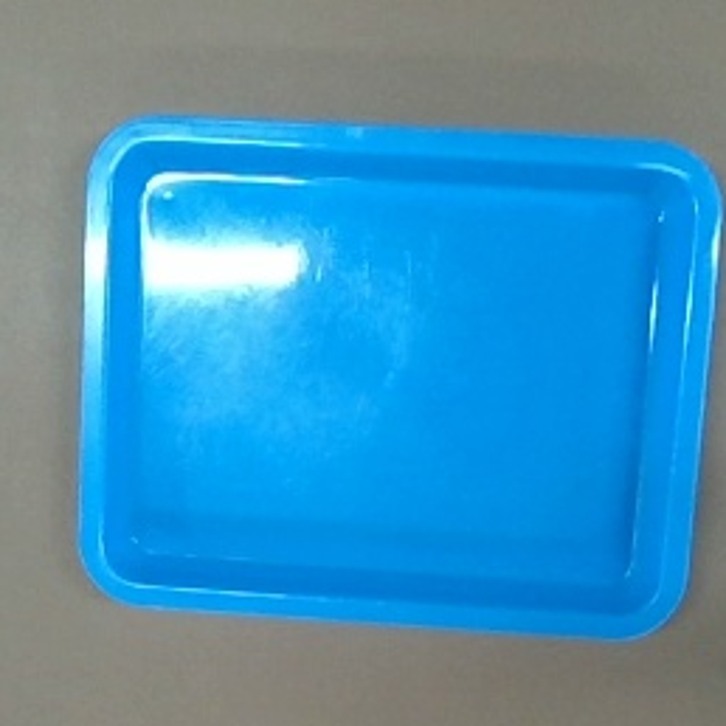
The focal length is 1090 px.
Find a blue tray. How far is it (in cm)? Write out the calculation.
Pixel: (395, 361)
Endpoints: (85, 362), (703, 392)
Size in pixels = √((703 - 85)² + (392 - 362)²) = 619 px
Physical size ≈ 33.1 cm
Depth = focal length · physical size / size in pixels = 1090 · 33.1 / 619 = 58.3 cm
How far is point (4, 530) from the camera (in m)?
0.631
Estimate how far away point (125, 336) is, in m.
0.604
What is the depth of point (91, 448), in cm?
59.8
